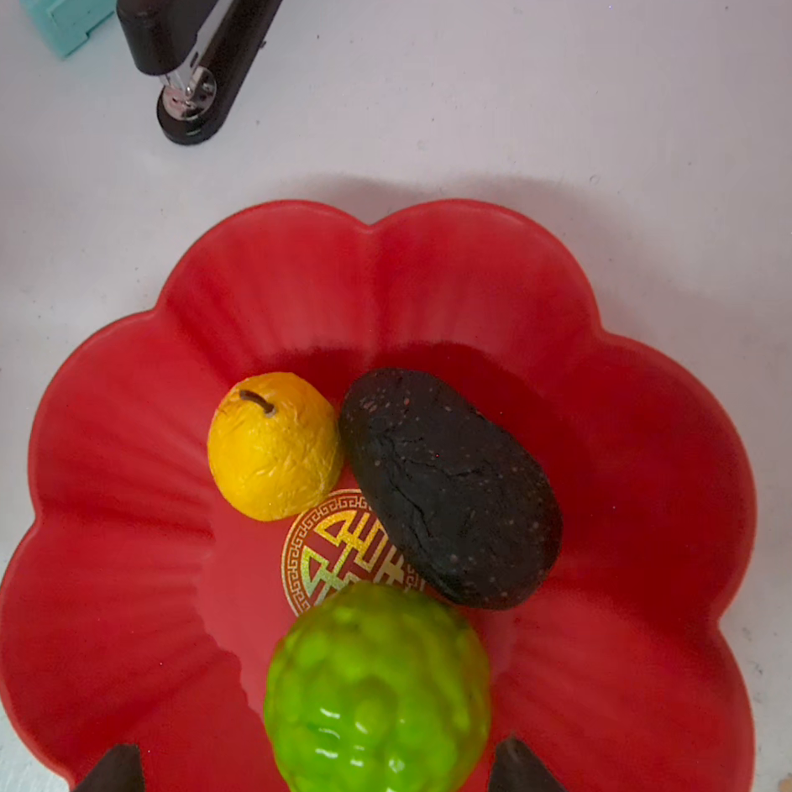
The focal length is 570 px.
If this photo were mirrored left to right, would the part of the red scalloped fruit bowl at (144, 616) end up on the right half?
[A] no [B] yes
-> B
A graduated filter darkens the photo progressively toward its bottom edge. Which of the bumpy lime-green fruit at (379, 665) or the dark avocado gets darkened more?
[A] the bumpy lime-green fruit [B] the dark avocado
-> A
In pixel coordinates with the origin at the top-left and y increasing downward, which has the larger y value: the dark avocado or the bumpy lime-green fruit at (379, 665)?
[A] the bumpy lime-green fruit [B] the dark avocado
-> A
